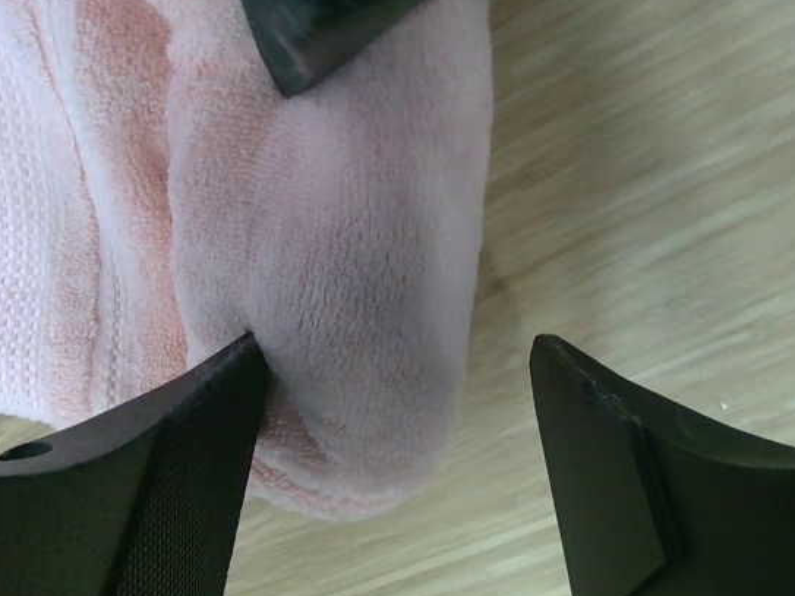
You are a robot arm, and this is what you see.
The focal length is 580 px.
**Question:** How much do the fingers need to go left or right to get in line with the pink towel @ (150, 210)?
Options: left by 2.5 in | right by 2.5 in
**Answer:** left by 2.5 in

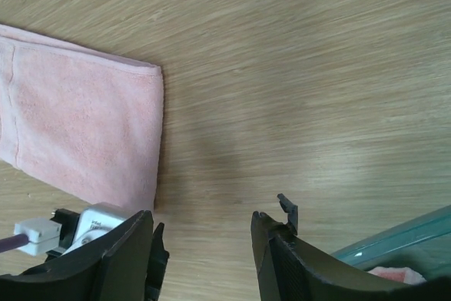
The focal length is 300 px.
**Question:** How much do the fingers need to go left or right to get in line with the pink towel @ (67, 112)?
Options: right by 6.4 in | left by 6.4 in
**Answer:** left by 6.4 in

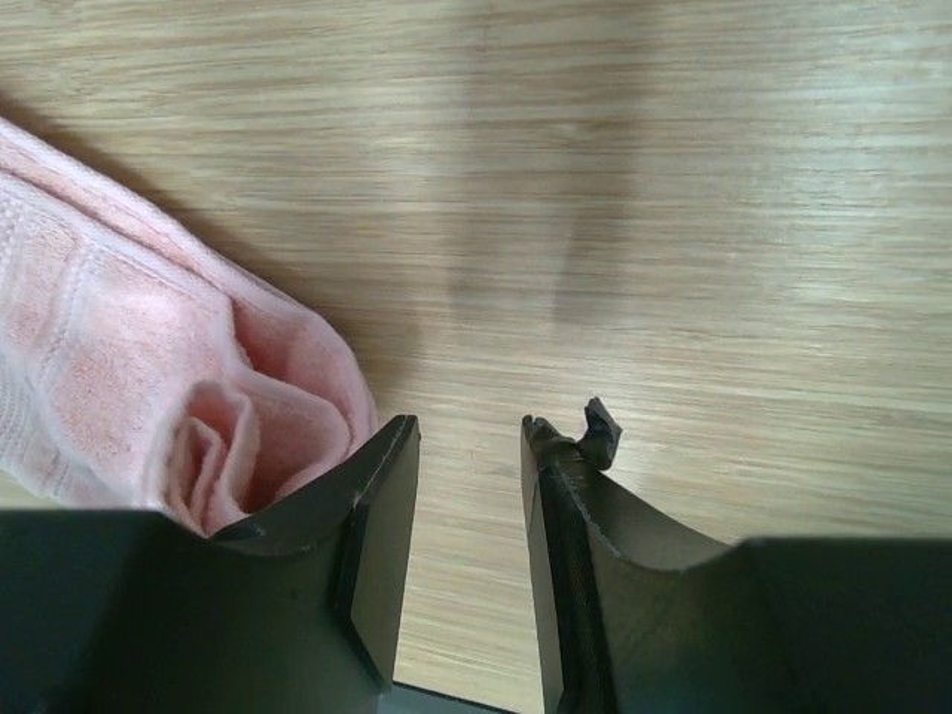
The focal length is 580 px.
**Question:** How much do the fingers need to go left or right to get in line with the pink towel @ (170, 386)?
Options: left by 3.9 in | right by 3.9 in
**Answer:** left by 3.9 in

